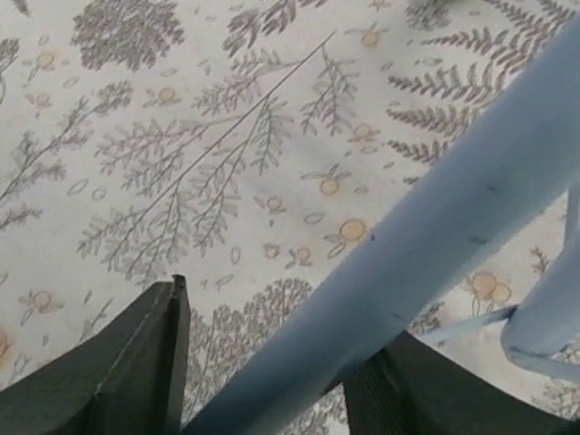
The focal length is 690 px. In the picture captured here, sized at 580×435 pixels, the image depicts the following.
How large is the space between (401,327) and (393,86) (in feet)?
0.806

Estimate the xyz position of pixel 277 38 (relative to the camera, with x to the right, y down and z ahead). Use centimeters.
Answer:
(-0.7, -9.3, 35.4)

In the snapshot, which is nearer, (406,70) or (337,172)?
(337,172)

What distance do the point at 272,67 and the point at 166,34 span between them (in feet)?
0.204

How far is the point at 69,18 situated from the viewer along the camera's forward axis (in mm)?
368

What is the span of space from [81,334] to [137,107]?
0.384 feet

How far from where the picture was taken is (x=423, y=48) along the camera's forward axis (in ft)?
1.135

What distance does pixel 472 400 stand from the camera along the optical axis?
0.083 meters

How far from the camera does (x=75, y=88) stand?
34.6 centimetres

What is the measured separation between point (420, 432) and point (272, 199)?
24.3cm

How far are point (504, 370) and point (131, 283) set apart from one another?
0.159 meters

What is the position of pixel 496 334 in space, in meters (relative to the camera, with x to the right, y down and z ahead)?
(0.084, 0.047, 0.280)

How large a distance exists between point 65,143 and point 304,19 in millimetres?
138

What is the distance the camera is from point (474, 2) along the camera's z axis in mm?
358

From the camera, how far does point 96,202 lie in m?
0.316

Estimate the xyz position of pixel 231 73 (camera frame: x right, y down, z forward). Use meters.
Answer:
(-0.030, -0.073, 0.345)

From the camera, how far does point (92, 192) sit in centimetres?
31.8

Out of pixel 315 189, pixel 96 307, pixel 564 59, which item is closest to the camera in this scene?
pixel 564 59

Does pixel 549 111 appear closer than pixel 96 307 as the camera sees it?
Yes

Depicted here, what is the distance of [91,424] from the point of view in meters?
0.074

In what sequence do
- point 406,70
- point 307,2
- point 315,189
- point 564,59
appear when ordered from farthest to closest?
point 307,2, point 406,70, point 315,189, point 564,59

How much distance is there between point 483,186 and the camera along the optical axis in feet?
0.349

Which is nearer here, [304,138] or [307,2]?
[304,138]
